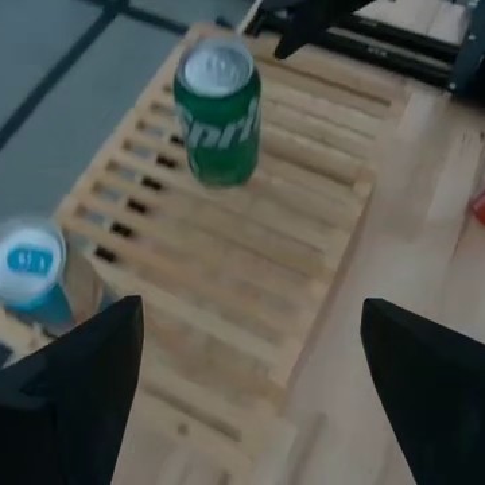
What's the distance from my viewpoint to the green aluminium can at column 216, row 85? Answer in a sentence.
The camera sees the green aluminium can at column 216, row 85 at a depth of 30.0 cm.
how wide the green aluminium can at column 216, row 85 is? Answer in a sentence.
Edge to edge, the green aluminium can at column 216, row 85 spans 6.1 cm.
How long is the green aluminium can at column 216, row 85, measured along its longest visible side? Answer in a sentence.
The maximum extent of the green aluminium can at column 216, row 85 is roughly 12.5 cm.
